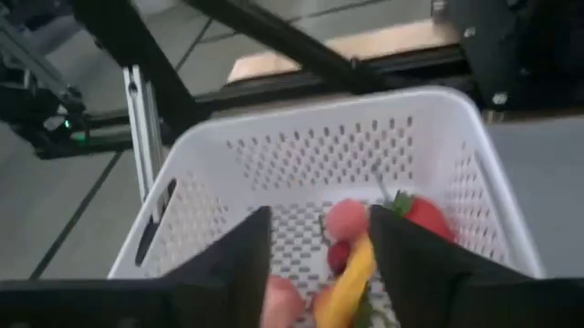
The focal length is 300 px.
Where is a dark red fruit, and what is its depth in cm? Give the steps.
Position in the image: (339, 251)
Endpoints: (332, 271), (342, 240)
Apparent span = √((342 − 332)² + (271 − 240)²) = 33 px
Actual span ≈ 2.2 cm
Depth = focal length × actual span / apparent span = 300 × 2.2 / 33 = 20.0 cm
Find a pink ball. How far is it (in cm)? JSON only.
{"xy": [348, 215], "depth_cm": 20.2}
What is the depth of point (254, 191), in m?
0.26
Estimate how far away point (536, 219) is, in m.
0.19
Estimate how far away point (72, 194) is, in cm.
159.1
